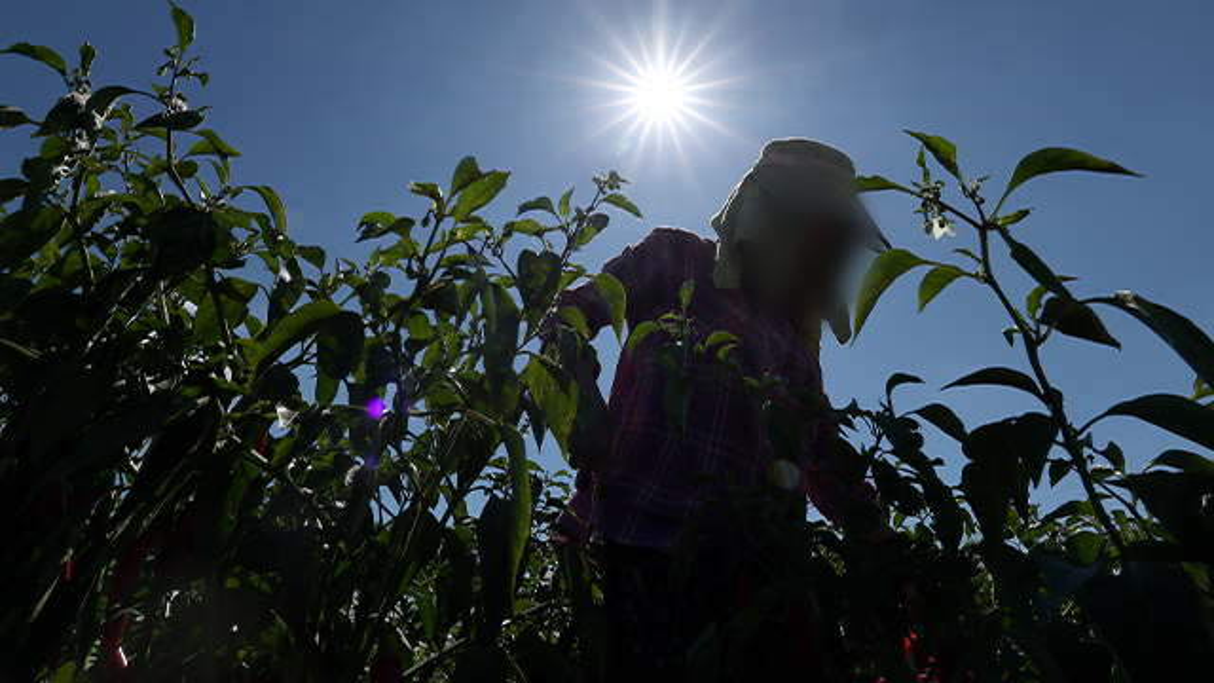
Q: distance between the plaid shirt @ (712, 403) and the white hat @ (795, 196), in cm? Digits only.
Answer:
42.2
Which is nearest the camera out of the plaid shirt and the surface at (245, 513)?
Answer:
surface at (245, 513)
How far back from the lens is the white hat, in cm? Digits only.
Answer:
152.1
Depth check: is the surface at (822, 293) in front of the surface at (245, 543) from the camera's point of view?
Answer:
No
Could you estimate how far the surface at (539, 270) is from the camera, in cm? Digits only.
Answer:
86.0
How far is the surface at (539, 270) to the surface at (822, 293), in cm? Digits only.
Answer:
91.6
